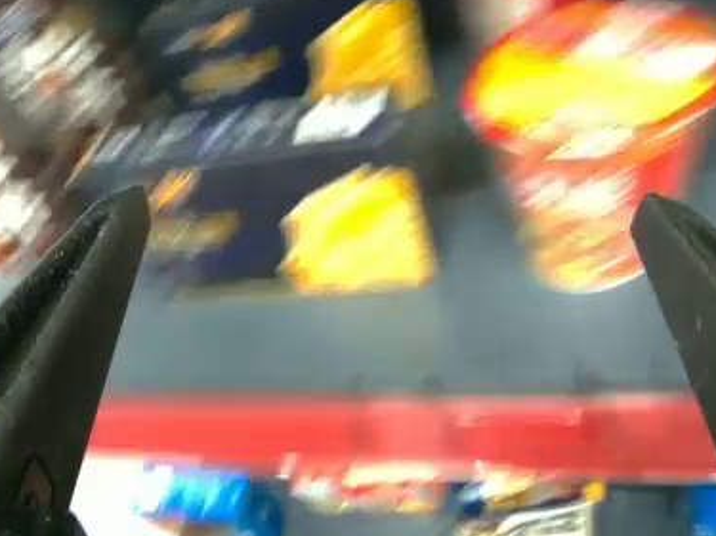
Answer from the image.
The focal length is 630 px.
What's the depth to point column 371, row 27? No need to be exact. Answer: Approximately 378 mm.
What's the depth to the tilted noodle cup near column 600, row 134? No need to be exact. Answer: Approximately 224 mm.
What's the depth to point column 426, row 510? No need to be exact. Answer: Approximately 669 mm.
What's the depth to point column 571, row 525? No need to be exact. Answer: Approximately 528 mm.
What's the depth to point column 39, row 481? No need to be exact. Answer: Approximately 80 mm.
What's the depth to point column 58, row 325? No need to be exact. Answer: Approximately 87 mm.
